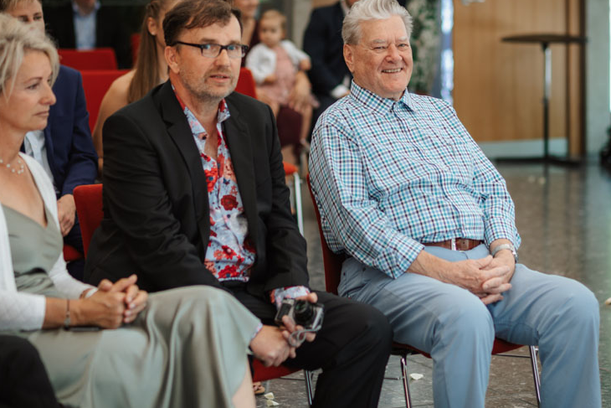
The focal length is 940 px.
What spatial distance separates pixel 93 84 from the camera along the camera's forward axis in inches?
162

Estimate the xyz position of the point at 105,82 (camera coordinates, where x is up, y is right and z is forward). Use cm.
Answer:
(53, -88, 414)

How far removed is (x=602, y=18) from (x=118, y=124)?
7.88 metres

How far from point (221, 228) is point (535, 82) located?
7.55 metres

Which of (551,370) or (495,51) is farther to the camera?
(495,51)

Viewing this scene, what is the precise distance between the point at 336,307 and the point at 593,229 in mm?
3788

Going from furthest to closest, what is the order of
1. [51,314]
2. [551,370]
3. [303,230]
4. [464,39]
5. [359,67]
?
1. [464,39]
2. [303,230]
3. [359,67]
4. [551,370]
5. [51,314]

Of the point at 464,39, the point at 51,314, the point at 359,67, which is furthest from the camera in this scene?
the point at 464,39

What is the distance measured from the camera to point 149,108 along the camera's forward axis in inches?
96.5

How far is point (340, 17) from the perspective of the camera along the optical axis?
6349 millimetres

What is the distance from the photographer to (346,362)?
2.31 metres

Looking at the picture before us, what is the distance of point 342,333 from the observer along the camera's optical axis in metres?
2.31

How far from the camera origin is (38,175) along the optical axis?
231 cm

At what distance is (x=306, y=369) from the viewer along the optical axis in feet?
7.78

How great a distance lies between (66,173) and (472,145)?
141 cm

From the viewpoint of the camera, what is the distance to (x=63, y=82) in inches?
131

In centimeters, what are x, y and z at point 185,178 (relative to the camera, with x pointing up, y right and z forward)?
(7, -30, 238)

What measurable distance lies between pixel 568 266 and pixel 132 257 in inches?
119

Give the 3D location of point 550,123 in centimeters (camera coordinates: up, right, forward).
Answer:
(82, 250, 958)

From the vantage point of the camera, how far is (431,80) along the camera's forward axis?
8713mm

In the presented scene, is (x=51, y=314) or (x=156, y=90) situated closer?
(x=51, y=314)

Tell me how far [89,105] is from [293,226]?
187 cm

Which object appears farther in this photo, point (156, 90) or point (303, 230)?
point (303, 230)
